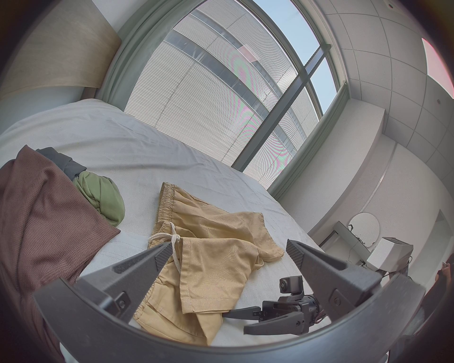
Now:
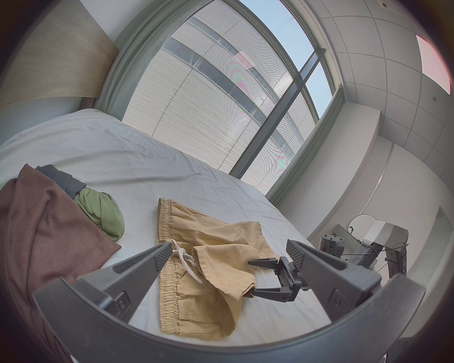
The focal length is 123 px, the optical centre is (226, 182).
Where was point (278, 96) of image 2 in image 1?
[281, 91]
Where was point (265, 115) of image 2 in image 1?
[268, 109]
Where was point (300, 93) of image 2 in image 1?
[304, 89]
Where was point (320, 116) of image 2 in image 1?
[324, 112]
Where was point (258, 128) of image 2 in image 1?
[260, 123]
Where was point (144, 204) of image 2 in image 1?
[146, 190]
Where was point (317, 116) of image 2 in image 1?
[321, 112]
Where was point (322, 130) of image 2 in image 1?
[325, 127]
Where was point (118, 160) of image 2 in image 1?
[120, 147]
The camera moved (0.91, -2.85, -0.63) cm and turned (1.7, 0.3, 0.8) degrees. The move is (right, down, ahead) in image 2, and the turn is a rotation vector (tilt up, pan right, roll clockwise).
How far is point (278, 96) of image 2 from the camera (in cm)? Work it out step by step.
Match in image 1: (281, 91)
Lens distortion: too large to triangulate
Depth by eye ~ 128.7 cm
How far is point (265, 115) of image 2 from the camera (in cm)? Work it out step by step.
Match in image 1: (268, 109)
Lens distortion: too large to triangulate
Depth by eye ~ 136.0 cm
